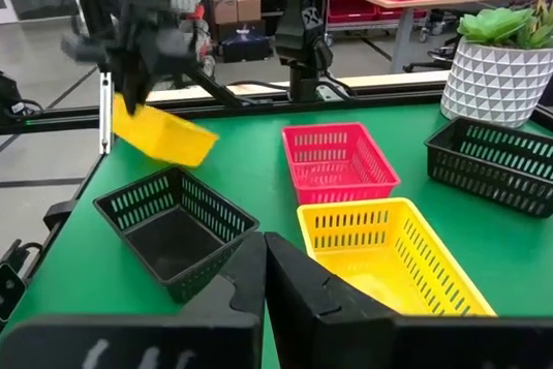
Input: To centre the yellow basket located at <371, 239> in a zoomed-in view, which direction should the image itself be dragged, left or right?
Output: left
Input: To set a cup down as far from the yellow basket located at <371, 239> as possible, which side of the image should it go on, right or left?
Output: left
